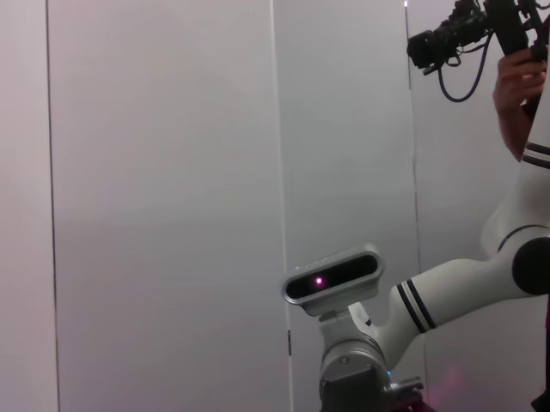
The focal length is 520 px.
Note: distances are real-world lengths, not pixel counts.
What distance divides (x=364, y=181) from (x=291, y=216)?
0.209 m

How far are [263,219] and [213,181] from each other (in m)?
0.107

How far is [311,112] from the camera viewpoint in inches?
49.64

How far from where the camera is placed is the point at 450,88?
53.52 inches

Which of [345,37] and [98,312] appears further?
[345,37]

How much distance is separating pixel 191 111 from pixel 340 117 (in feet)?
1.623

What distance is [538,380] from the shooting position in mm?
1185

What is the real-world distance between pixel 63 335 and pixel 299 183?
2.007ft

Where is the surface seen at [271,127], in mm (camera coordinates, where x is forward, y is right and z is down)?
(902, 3, -140)

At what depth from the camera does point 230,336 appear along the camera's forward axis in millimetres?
882

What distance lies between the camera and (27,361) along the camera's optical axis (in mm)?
796

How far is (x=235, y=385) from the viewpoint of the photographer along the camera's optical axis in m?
0.879

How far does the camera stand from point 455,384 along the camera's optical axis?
1264mm

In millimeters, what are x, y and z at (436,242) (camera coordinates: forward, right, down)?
(1339, 427, 87)

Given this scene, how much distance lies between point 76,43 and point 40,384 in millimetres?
556

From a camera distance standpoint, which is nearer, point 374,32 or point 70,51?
point 70,51

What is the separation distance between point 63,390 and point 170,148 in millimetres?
438

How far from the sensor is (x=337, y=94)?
50.28 inches

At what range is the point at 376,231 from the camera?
50.38 inches

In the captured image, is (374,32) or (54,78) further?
(374,32)

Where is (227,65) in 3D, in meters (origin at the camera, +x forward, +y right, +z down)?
(0.899, -0.072, -0.245)
